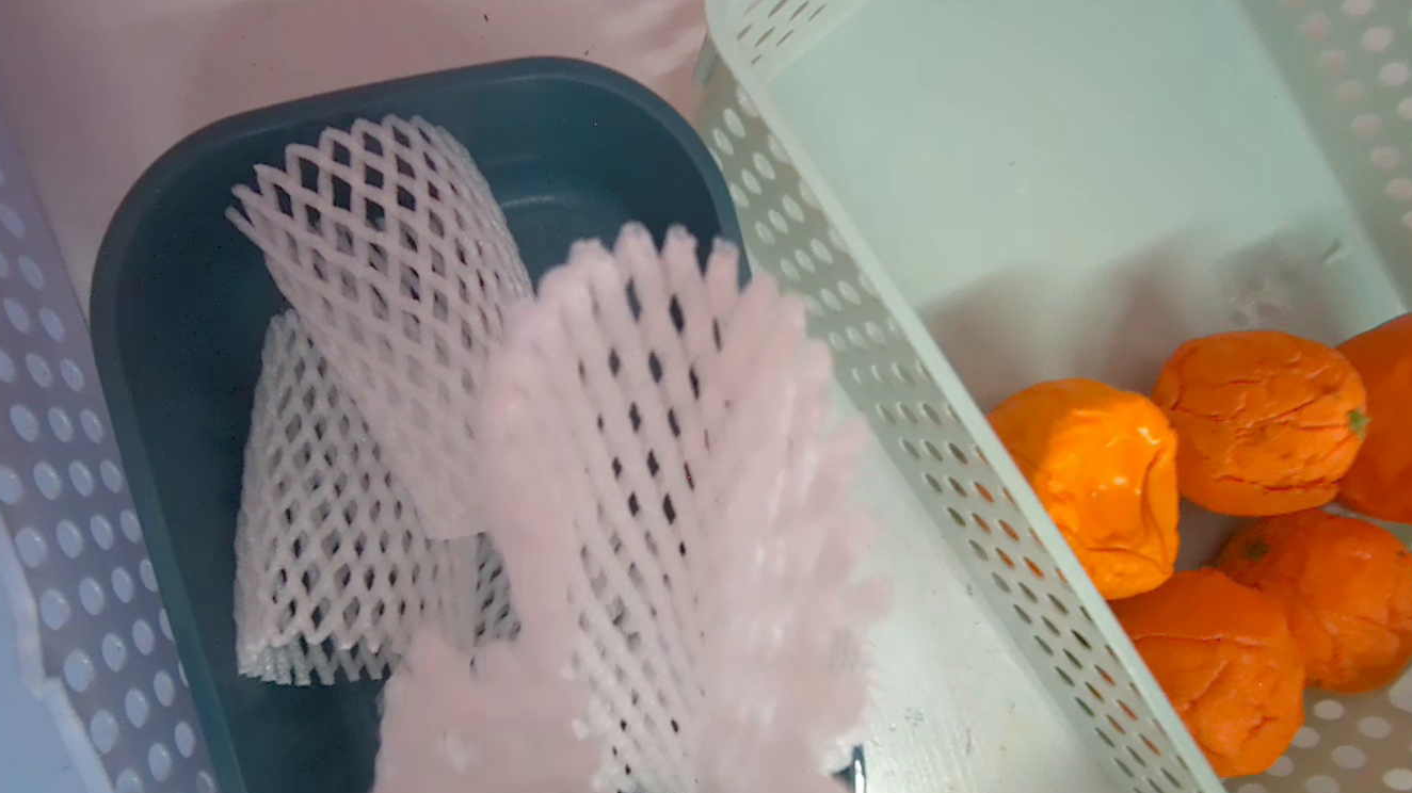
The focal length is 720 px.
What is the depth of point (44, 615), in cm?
15.7
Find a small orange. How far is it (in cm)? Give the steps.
Location: (1087, 439)
Endpoints: (1051, 381), (1172, 567)
Size in the image = √((1172 − 1051)² + (567 − 381)²) = 222 px
Physical size ≈ 7.4 cm
Distance from the camera = focal length × physical size ÷ size in the image = 720 × 7.4 ÷ 222 = 24.0 cm
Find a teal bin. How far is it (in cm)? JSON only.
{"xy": [589, 159], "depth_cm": 22.6}
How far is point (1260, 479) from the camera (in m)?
0.25
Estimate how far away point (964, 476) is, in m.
0.23
